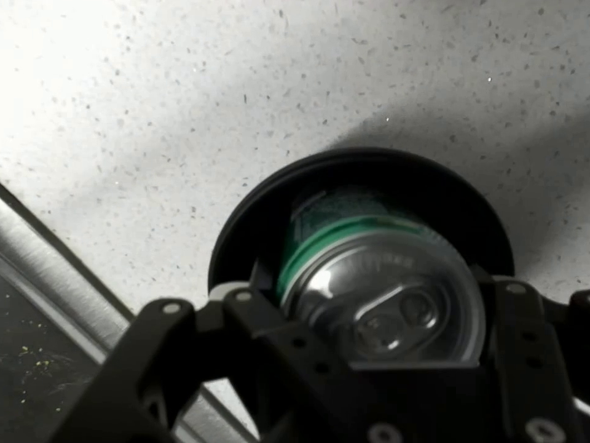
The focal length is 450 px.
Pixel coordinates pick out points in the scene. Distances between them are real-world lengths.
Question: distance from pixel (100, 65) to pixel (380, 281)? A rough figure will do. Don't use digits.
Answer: sixteen centimetres

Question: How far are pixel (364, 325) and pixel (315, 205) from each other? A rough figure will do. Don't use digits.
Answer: five centimetres

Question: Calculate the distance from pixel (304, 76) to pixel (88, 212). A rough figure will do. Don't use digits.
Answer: thirteen centimetres

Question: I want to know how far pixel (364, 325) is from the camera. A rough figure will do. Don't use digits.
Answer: thirteen centimetres

